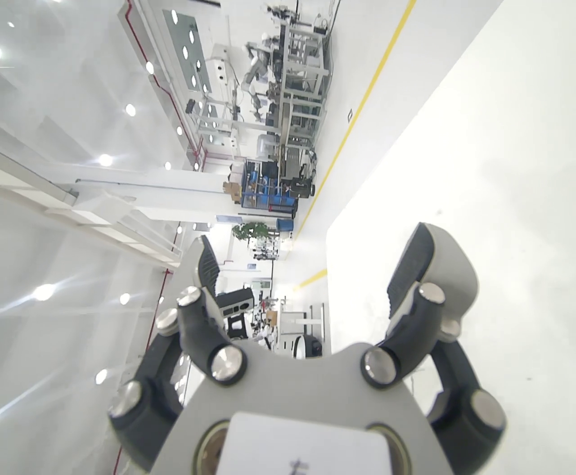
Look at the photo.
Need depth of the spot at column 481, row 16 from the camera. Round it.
100 centimeters
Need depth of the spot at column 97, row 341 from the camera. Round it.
410 centimeters
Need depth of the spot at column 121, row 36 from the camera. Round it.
411 centimeters
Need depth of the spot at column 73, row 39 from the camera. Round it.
326 centimeters
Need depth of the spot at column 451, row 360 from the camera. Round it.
7 centimeters
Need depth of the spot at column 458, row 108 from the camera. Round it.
27 centimeters
